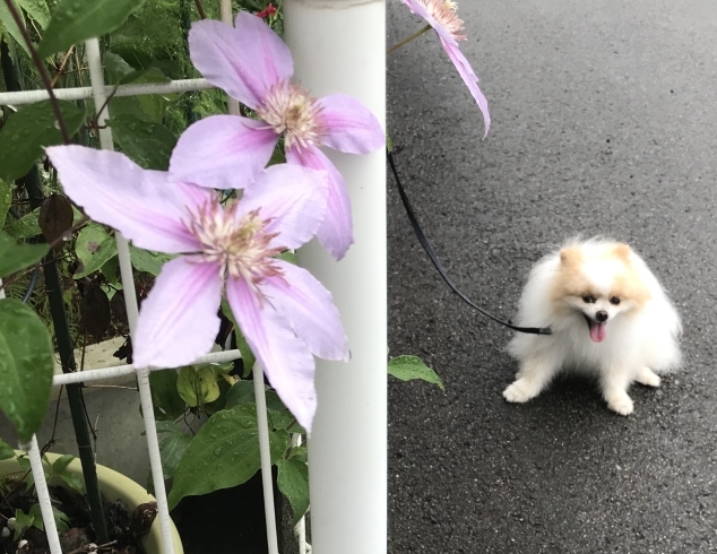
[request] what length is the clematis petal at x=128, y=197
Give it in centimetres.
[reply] It's 7.5 cm long.
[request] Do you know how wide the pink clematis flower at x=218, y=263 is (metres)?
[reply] Just about 0.155 m.
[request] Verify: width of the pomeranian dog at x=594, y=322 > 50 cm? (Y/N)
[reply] N
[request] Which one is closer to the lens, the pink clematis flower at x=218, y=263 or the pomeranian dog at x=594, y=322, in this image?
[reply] The pink clematis flower is closer to the camera.
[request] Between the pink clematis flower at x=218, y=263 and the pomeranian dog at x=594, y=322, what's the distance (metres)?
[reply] Just about 1.000 m.
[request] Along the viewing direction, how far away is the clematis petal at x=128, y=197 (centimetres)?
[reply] Roughly 49.8 cm from the viewpoint.
